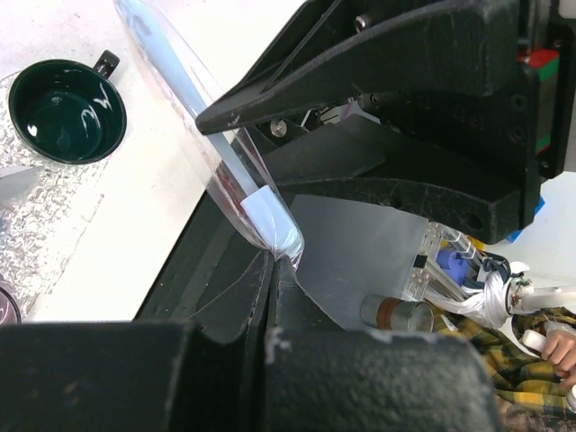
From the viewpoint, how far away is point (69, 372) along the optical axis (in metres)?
0.031

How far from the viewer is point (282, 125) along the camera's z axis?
535 millimetres

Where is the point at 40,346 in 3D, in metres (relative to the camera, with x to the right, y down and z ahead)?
(-0.023, 0.012, 0.033)

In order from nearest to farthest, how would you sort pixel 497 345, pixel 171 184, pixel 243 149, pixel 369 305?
pixel 243 149, pixel 171 184, pixel 369 305, pixel 497 345

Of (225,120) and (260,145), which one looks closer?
(225,120)

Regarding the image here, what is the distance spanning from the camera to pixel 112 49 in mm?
400

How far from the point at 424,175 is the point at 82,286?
393 mm

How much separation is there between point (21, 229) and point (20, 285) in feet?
0.187

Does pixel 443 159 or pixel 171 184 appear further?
pixel 171 184

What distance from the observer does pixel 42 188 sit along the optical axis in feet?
1.194

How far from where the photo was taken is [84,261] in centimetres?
39.3

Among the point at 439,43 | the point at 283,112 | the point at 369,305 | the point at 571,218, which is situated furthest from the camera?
the point at 571,218

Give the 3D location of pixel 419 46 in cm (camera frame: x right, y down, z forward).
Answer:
(3.5, -4.6, 9.3)

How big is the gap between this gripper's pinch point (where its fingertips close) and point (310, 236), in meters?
0.451

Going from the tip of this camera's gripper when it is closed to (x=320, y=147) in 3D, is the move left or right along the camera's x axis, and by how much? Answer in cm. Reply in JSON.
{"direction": "right", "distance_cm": 2.2}

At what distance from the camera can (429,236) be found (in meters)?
0.830

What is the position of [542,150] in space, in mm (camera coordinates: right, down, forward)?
(80, -22, 110)

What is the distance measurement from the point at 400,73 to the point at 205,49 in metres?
0.433

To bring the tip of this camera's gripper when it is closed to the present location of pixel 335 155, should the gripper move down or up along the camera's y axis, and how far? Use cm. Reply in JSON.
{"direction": "up", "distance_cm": 4.6}

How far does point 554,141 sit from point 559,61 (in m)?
0.025

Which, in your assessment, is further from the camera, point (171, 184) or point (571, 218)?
point (571, 218)

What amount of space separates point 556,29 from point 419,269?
0.760 m

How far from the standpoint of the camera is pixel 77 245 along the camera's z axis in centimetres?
38.8

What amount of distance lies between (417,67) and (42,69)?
32.1 cm

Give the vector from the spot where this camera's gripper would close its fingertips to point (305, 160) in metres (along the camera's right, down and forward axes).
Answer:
(0.014, -0.045, 0.016)

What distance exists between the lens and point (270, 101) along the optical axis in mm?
132

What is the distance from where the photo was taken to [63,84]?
33.8 cm
